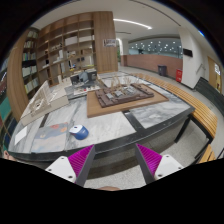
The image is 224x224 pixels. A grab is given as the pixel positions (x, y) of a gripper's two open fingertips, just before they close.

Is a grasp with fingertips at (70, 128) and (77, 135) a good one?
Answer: No

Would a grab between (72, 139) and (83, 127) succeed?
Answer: Yes

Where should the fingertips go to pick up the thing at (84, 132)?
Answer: [[78, 141], [88, 129]]

